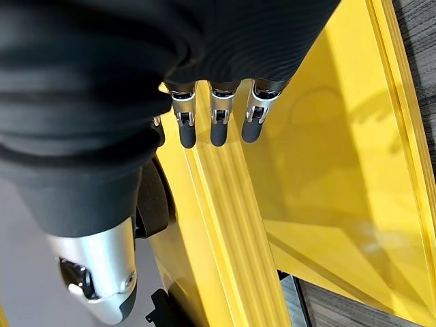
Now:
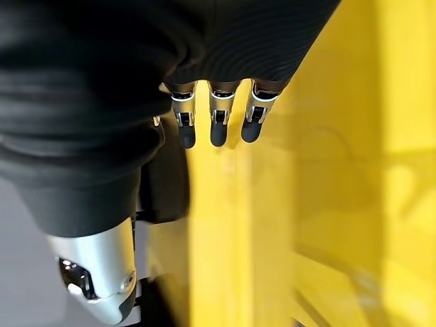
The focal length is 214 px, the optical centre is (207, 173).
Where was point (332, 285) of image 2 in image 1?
[335, 242]
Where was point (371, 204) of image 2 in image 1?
[345, 158]
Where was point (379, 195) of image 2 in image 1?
[349, 148]
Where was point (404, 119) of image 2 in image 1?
[350, 73]
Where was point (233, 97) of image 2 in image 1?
on the gripper
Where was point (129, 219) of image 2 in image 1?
on the gripper
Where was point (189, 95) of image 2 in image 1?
on the gripper
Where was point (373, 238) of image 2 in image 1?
[356, 189]
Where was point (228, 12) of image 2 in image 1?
on the gripper
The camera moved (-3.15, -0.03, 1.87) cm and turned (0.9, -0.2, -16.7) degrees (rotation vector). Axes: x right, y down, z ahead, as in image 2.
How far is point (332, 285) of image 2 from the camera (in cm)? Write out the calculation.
Match in image 1: (335, 242)
Lens distortion: small
Without the rotation = (335, 242) rotated by (-0.9, 0.2, 16.7) degrees = (311, 280)
Disparity in x = 311 − 332 = -21 px
Pixels from centre = 311 − 207 = 104 px
Depth = (focal length × move right − pixels from centre × move ahead) / disparity = (214 × (-3.15) − 104 × 1.87) / (-21) = (-674.1 − 194.48) / (-21) = -868.58 / (-21) = 41.4 cm
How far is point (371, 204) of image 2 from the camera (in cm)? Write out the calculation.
Match in image 1: (345, 158)
Lens distortion: small
Without the rotation = (345, 158) rotated by (-0.9, 0.2, 16.7) degrees = (344, 202)
Disparity in x = 344 − 371 = -27 px
Pixels from centre = 344 − 207 = 137 px
Depth = (focal length × move right − pixels from centre × move ahead) / disparity = (214 × (-3.15) − 137 × 1.87) / (-27) = (-674.1 − 256.19) / (-27) = -930.29 / (-27) = 34.5 cm
